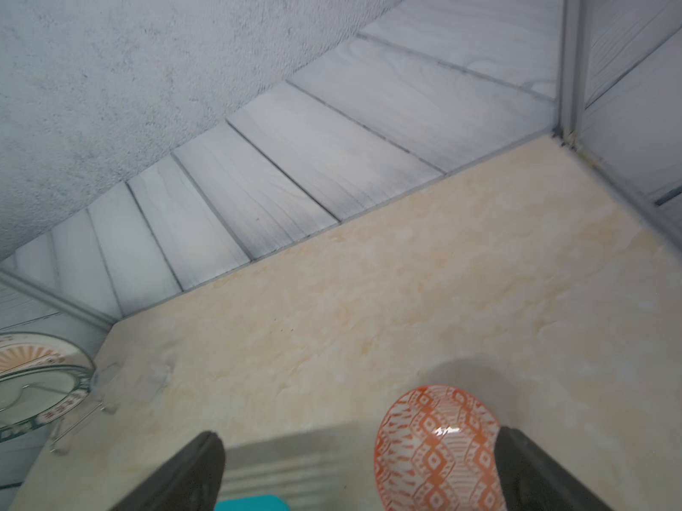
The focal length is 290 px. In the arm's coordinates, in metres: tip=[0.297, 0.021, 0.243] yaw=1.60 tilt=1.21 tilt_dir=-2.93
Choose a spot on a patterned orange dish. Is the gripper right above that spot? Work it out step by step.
Patterned orange dish: pixel (435, 469)
Spot straight below the gripper: (472, 495)
Gap right in the picture ≈ -0.028 m
Gap up in the picture ≈ 0.020 m
Picture right, in the arm's axes = (cos(yaw), sin(yaw)) = (cos(1.60), sin(1.60)) = (-0.029, 1.000)
Picture up, in the arm's axes = (-sin(yaw), cos(yaw)) = (-1.000, -0.029)
Move = gap right * picture right + gap up * picture up = -0.028 * (-0.029, 1.000) + 0.020 * (-1.000, -0.029) = (-0.019, -0.029) m
Goal = tip + move = (0.297, 0.021) + (-0.019, -0.029) = (0.278, -0.008) m
Distance to move = sqrt((-0.019)^2 + (-0.029)^2) = 0.035 m
Lined up (within 0.02 m)? 0.035 >= 0.02, so no
